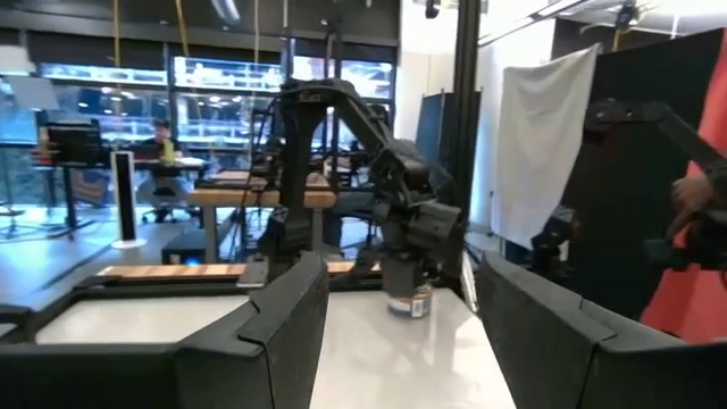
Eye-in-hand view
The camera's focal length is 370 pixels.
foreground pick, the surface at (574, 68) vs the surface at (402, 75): The surface at (574, 68)
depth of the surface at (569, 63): 2.52 meters
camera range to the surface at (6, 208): 3.68 meters
